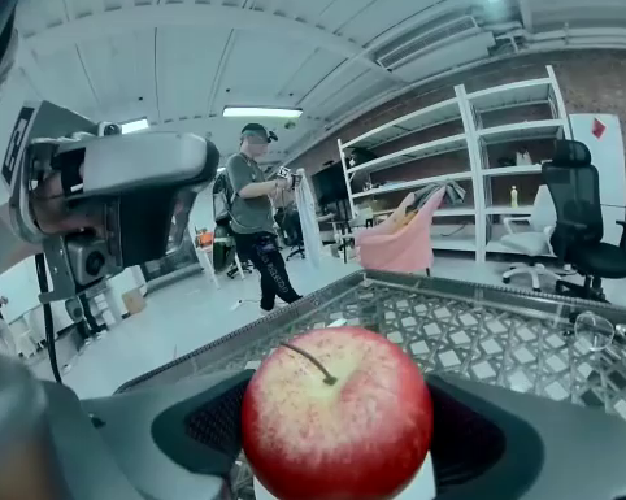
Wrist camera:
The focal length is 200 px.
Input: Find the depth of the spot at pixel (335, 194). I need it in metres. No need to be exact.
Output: 3.2 meters
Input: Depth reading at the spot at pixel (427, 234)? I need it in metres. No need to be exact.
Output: 1.1 meters
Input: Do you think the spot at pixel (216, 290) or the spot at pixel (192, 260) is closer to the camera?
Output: The spot at pixel (216, 290)
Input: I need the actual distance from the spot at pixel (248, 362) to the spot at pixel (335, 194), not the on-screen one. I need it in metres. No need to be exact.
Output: 3.2 meters
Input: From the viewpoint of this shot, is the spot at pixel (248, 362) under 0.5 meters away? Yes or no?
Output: Yes
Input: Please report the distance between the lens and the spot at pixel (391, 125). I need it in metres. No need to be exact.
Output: 1.9 meters
